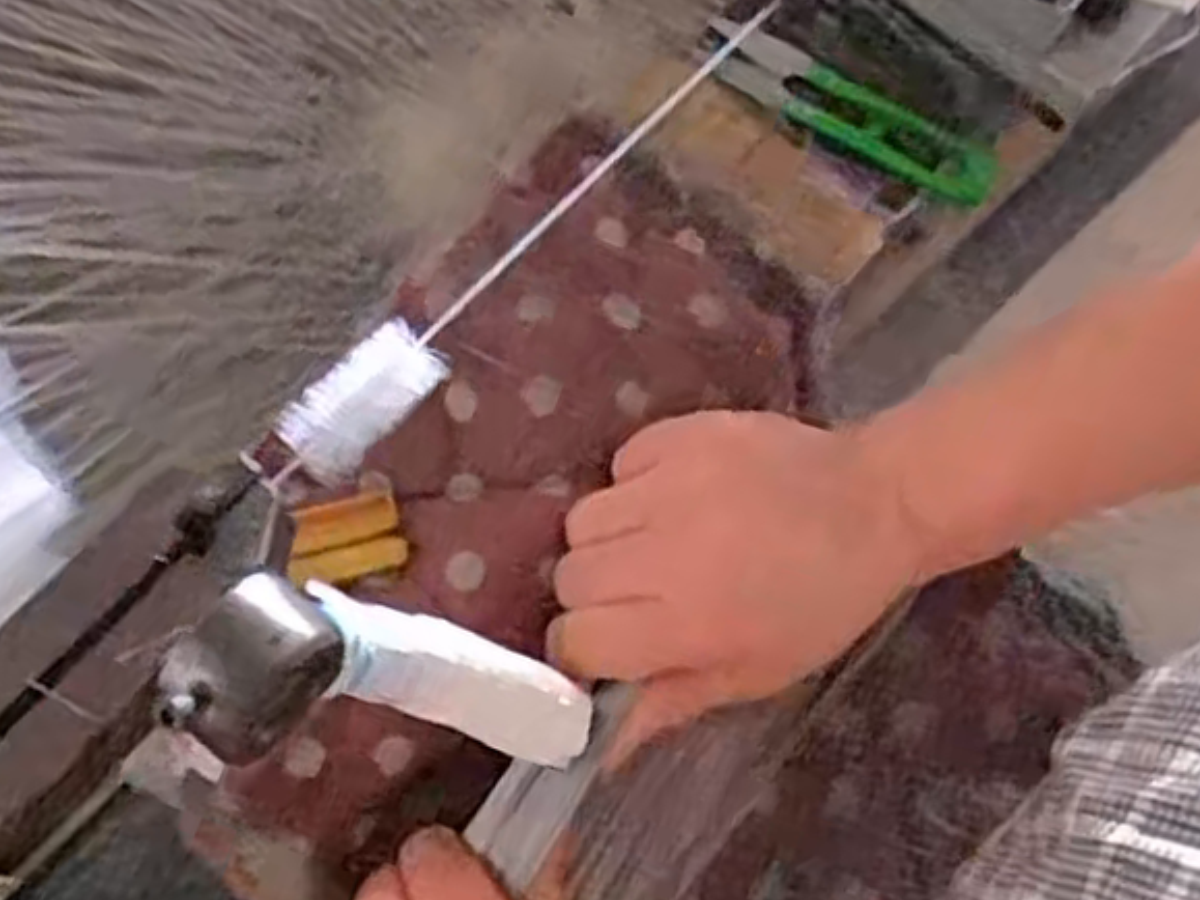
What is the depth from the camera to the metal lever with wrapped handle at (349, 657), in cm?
33.4
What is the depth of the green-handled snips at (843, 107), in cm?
47.6
